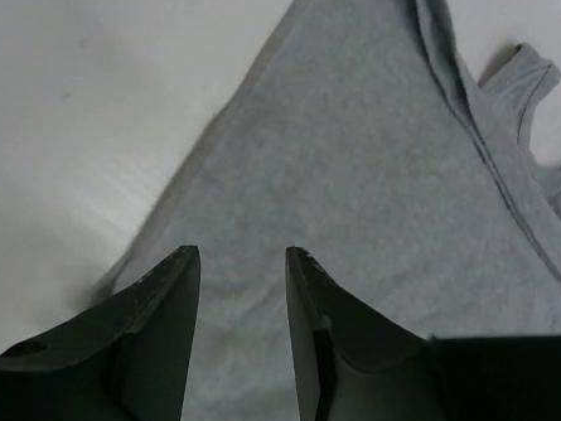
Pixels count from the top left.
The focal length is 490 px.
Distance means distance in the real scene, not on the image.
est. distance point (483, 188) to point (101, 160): 28.8 cm
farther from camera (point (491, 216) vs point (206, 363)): point (491, 216)
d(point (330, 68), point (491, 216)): 18.8 cm
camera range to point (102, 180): 21.3 cm
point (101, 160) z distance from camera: 21.2 cm
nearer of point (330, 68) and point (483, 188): point (330, 68)
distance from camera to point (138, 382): 8.3 cm
